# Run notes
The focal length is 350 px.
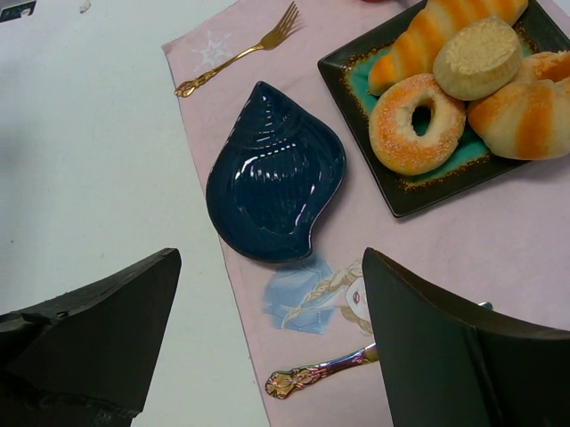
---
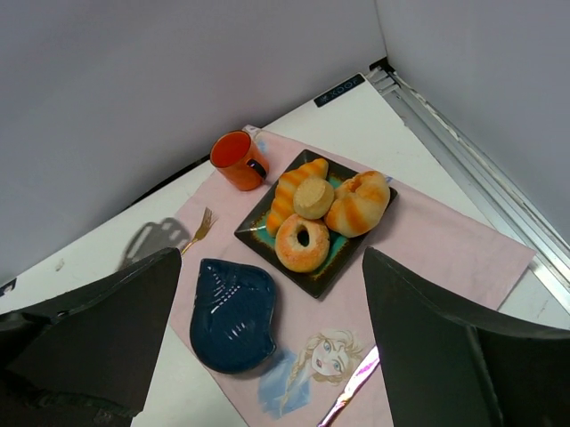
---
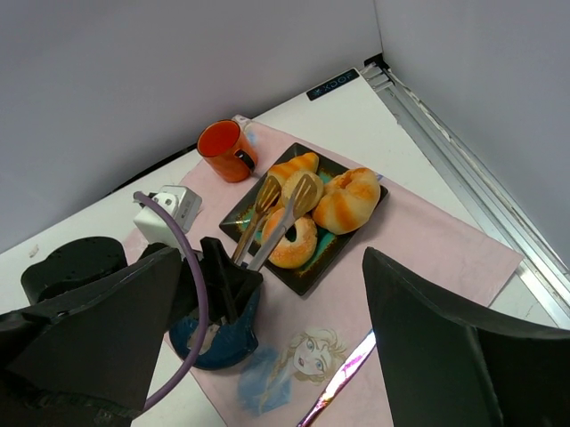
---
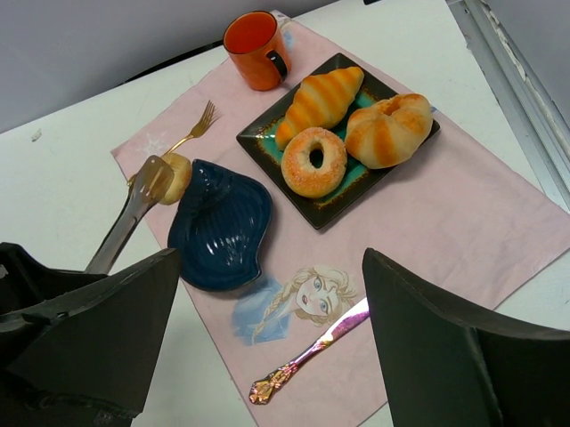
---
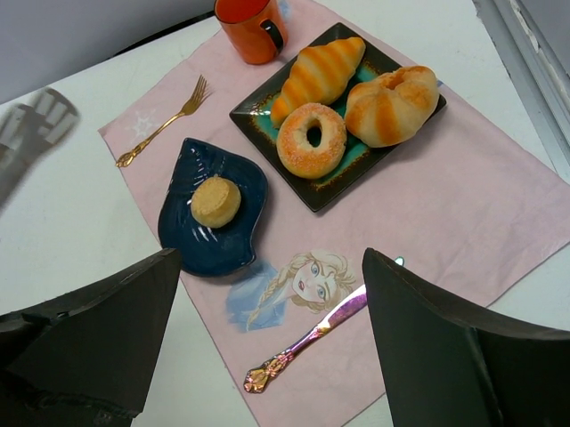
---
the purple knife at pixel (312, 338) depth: 38.6cm.
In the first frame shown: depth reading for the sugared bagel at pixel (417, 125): 34.3cm.
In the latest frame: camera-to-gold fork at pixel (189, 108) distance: 55.8cm.
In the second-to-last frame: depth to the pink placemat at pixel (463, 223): 39.9cm.
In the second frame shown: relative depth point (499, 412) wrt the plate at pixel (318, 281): -45.3cm.
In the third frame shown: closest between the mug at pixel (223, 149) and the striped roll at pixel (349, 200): The striped roll.
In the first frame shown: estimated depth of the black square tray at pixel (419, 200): 33.0cm.
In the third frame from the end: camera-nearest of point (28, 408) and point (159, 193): Point (28, 408).
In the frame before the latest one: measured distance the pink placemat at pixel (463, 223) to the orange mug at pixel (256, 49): 36.5cm.
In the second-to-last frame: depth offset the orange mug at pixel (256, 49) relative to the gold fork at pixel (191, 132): -9.3cm.
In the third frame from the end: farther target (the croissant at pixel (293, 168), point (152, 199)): The croissant at pixel (293, 168).
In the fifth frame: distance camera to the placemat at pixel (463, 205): 37.9cm.
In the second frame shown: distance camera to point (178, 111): 70.5cm.
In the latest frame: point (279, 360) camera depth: 39.0cm.
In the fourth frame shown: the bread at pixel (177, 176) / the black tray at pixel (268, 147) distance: 15.1cm.
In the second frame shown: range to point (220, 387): 51.5cm.
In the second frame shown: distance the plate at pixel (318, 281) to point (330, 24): 47.3cm.
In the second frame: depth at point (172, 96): 67.6cm.
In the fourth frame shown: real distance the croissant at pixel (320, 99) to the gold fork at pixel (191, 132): 24.4cm.
